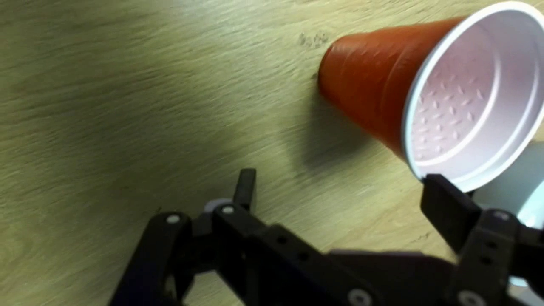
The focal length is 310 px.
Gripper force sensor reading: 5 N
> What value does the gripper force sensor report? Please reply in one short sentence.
The gripper force sensor reports 5 N.
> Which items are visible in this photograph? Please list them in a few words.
Red cup, pale rounded object, black gripper, wooden surface.
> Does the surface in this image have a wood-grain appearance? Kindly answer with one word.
Yes
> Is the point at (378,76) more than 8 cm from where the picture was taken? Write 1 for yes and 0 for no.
1
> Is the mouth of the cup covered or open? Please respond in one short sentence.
The mouth of the cup is open.
